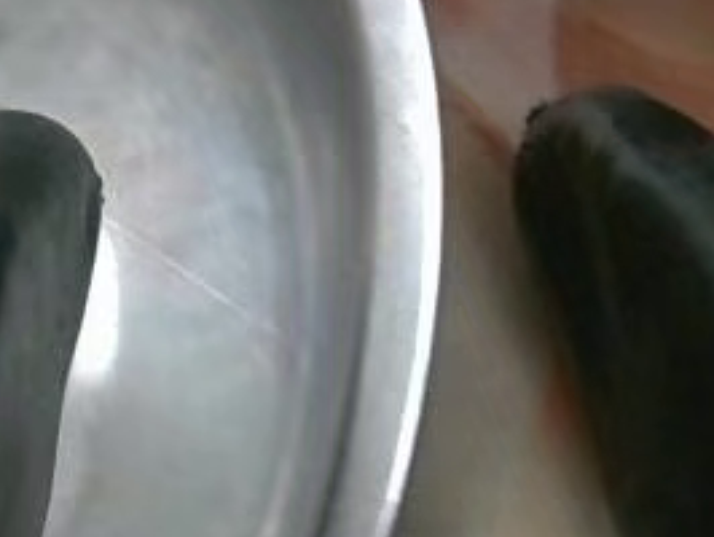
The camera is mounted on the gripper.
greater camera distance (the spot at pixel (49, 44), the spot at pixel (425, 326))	spot at pixel (49, 44)
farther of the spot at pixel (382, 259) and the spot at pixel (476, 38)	spot at pixel (476, 38)
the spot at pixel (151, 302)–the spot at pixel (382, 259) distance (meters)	0.053
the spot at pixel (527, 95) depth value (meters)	0.115
